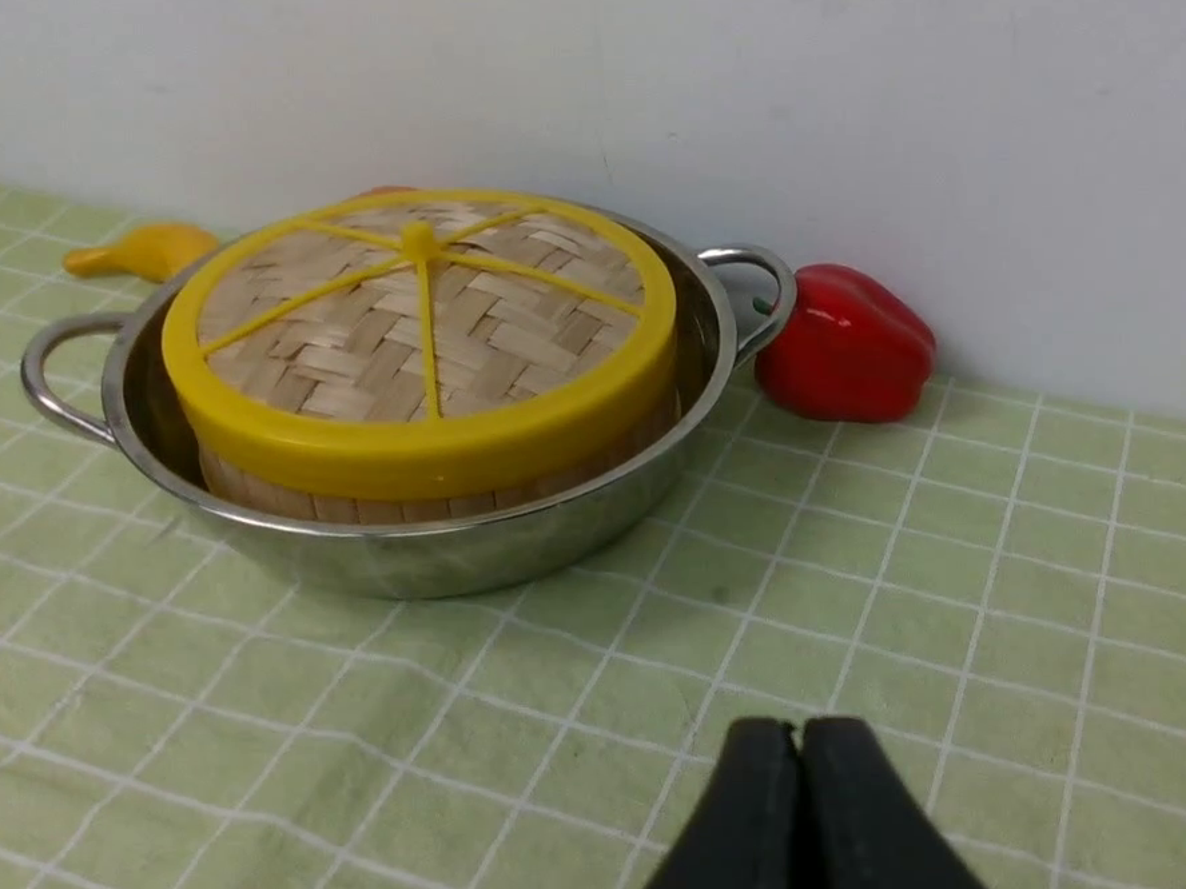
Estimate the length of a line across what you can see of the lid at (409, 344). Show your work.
Real size: about 21.1 cm
Edge pixels: (168, 373), (673, 314)
Size in pixels = sqrt((673 - 168)^2 + (373 - 314)^2) = 508 px
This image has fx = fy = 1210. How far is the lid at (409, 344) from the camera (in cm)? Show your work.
Distance = focal length * real size / size in pixels = 1210 * 21.1 / 508 = 50.3 cm
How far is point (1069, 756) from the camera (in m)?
0.463
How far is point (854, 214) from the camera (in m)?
0.624
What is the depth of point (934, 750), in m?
0.466
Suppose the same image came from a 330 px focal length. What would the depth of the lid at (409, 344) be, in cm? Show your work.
Distance = focal length * real size / size in pixels = 330 * 21.1 / 508 = 13.7 cm
